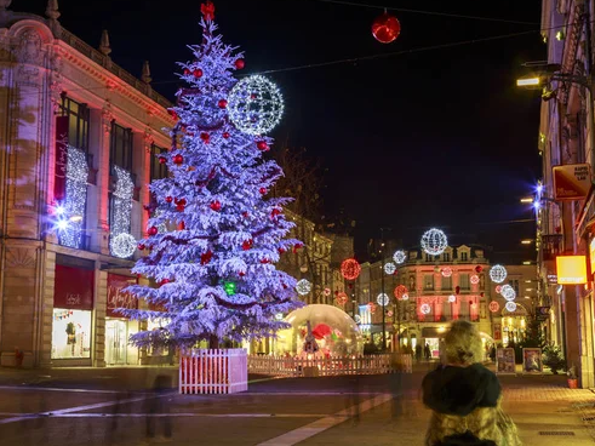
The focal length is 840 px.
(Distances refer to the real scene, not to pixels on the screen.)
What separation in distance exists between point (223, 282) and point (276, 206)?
295 centimetres

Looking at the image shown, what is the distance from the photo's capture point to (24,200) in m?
37.1

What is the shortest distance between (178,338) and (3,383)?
623 cm

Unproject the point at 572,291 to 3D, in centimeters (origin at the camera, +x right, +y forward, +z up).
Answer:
(959, 2941, -239)

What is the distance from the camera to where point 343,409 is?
17.6 meters

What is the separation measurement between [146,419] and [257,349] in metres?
43.4

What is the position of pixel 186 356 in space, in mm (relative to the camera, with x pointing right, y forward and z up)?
(-3079, 23064, -3697)

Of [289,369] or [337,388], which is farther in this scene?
[289,369]

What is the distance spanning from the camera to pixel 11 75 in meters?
37.8

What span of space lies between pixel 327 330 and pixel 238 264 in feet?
49.6

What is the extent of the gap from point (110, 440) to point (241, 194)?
44.8 feet

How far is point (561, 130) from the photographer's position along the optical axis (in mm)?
29174

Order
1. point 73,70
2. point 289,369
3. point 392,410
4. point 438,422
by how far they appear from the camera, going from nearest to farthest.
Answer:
point 438,422
point 392,410
point 289,369
point 73,70

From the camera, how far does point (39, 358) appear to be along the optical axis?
121ft

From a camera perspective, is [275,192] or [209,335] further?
[275,192]

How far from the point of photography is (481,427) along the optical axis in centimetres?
492

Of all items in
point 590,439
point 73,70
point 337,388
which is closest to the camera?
point 590,439

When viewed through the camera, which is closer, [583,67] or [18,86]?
[583,67]

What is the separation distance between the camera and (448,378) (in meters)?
5.02

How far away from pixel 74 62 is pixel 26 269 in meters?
10.8

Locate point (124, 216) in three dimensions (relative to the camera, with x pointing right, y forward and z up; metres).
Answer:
(-9.77, 47.04, 0.38)

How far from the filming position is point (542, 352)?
38185 mm

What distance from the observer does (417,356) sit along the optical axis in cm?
7138
